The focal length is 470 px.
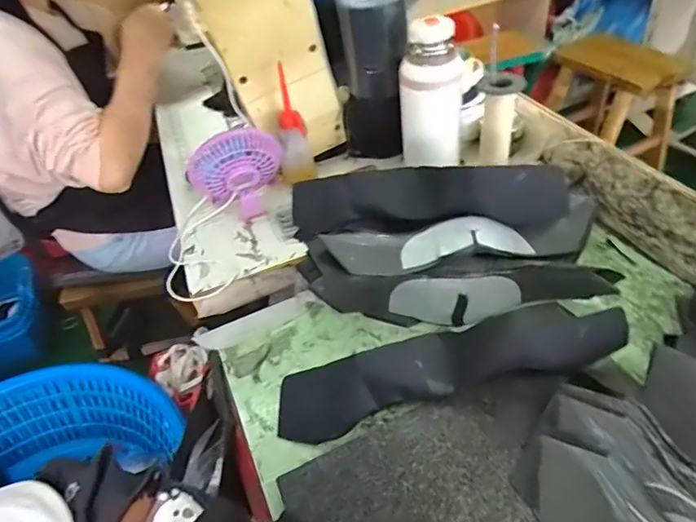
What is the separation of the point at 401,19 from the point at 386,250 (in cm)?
32.1

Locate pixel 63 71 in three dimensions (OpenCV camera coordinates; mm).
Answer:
(-444, -296, 736)

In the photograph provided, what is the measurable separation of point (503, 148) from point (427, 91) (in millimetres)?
137

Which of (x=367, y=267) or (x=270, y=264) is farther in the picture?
(x=270, y=264)

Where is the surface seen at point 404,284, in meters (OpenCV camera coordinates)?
(0.064, 0.026, 0.532)

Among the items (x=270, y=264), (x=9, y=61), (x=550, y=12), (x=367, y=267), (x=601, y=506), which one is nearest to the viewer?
(x=601, y=506)

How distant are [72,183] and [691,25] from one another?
2435 millimetres

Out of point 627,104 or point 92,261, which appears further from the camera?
point 627,104

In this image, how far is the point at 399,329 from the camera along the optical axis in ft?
1.795

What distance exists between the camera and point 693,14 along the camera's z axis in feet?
6.461

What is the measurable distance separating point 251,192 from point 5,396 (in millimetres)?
532

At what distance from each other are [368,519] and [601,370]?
259mm

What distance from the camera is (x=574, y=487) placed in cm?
36.1

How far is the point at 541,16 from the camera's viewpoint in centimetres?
214.3

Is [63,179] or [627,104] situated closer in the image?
[63,179]

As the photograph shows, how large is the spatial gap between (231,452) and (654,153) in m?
1.877

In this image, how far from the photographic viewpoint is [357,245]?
1.764ft

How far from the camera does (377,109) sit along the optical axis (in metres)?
0.721

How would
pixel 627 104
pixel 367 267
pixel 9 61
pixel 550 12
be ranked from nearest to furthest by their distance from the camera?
1. pixel 367 267
2. pixel 9 61
3. pixel 627 104
4. pixel 550 12

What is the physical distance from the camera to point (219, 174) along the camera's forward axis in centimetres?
64.3

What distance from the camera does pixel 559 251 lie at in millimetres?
560

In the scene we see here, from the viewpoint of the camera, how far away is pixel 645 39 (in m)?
1.946

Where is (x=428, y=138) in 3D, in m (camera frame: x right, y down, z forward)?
(0.116, -0.177, 0.680)
